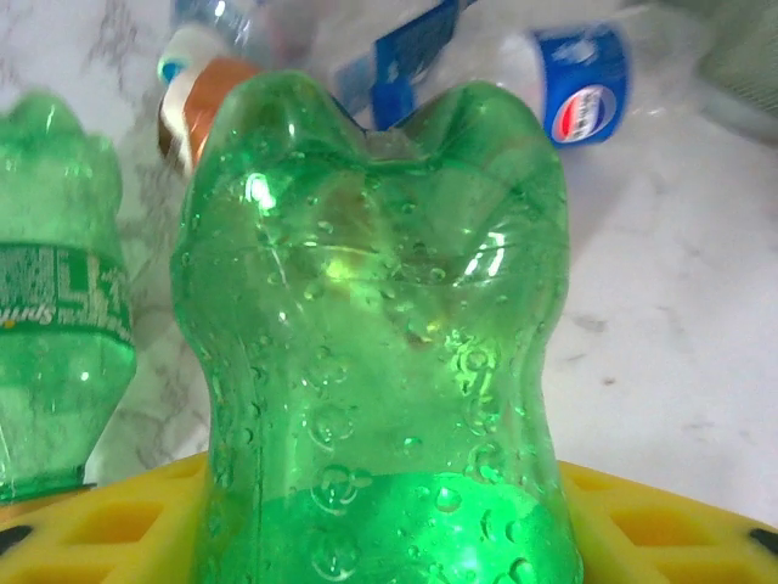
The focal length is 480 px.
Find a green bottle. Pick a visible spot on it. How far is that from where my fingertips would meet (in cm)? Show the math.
Where the fingertips would meet: at (391, 480), depth: about 9.3 cm
Green bottle: at (66, 346), depth: about 14.8 cm
Forward = object depth - fingertip depth = 14.8 - 9.3 = 5.5 cm
Right of the fingertips: about -10.1 cm
Down from the fingertips: about -2.0 cm
Distance = sqrt(forward^2 + right^2 + down^2) = sqrt(5.5^2 + (-10.1)^2 + (-2.0)^2) = 11.7 cm
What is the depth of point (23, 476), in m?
0.140
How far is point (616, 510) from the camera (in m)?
0.069
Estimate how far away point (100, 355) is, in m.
0.157
